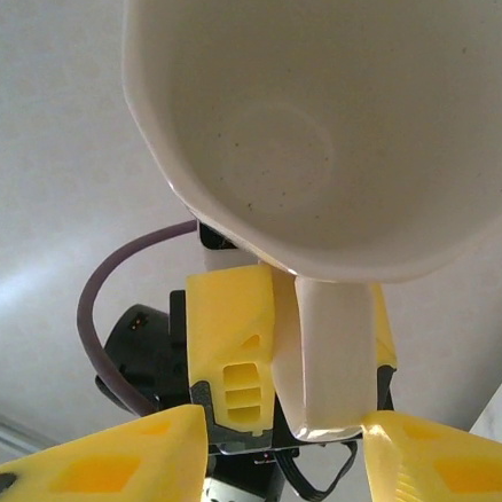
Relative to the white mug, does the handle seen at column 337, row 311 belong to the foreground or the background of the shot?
The foreground.
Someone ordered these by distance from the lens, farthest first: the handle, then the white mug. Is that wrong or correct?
Wrong.
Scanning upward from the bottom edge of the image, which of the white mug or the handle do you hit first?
The handle.
